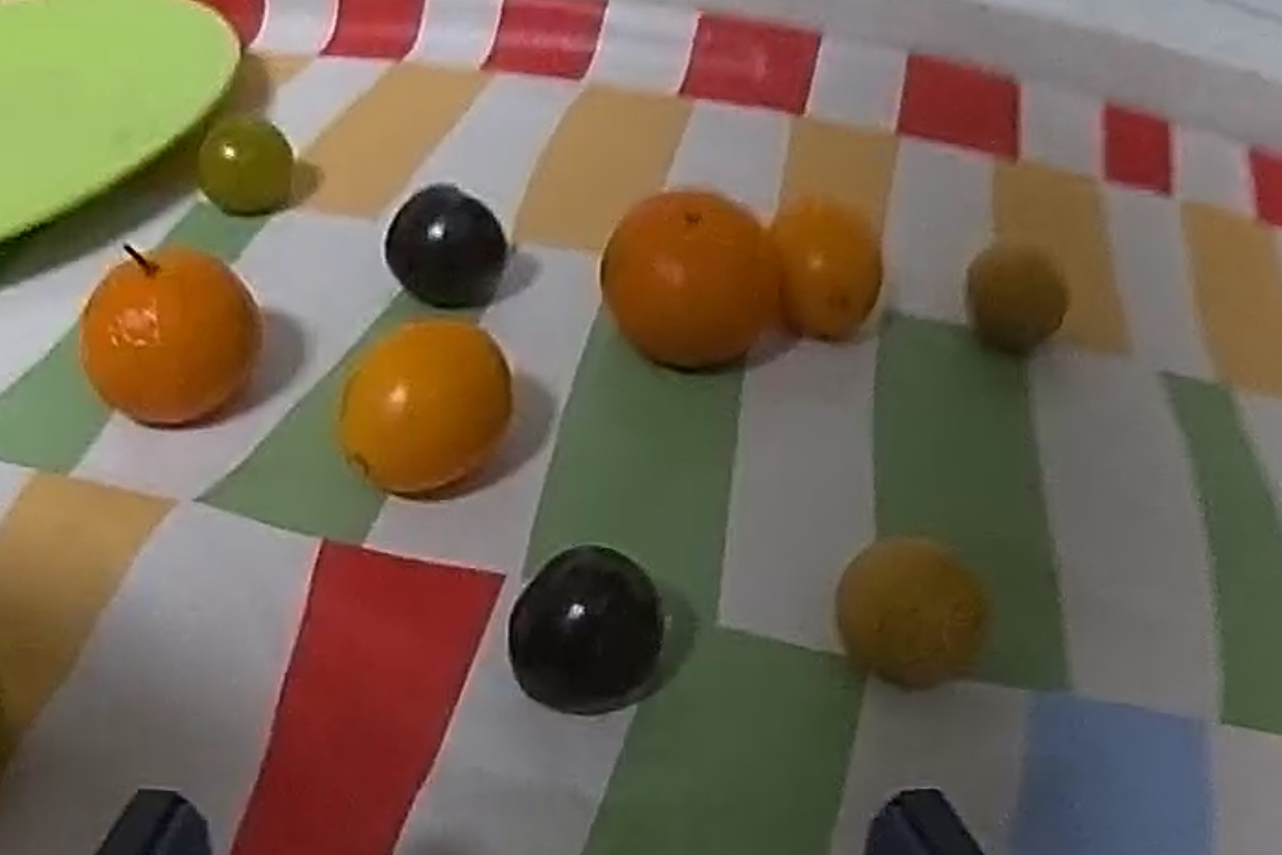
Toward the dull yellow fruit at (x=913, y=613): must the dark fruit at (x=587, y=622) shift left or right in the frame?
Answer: right
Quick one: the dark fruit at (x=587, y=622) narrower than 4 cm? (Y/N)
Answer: Y
